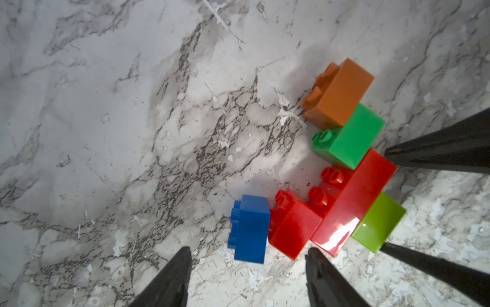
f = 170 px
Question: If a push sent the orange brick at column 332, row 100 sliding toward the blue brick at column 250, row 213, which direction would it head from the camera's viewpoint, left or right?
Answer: left

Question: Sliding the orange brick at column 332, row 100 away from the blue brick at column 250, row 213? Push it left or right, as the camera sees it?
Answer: right

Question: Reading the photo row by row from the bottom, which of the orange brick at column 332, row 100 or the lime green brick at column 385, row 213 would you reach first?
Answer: the lime green brick

